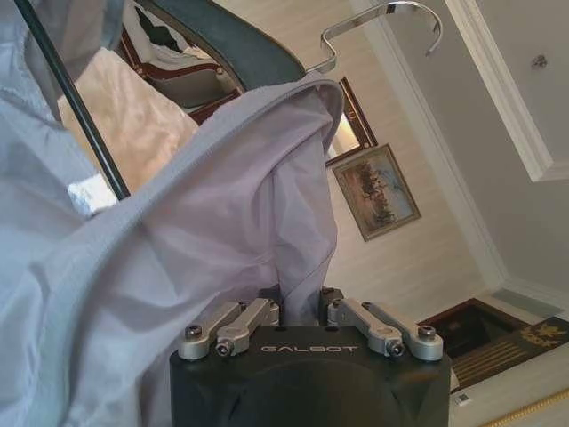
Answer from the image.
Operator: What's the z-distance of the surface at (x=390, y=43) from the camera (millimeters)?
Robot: Approximately 3455 mm.
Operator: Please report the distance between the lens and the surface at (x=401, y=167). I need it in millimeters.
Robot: It's about 3493 mm away.
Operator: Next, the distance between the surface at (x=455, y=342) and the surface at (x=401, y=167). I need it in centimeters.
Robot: I get 177.9 cm.
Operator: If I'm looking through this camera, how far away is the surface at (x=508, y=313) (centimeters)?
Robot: It's 291.1 cm away.
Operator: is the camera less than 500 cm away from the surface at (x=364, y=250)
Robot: yes
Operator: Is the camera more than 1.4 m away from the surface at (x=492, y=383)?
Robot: yes
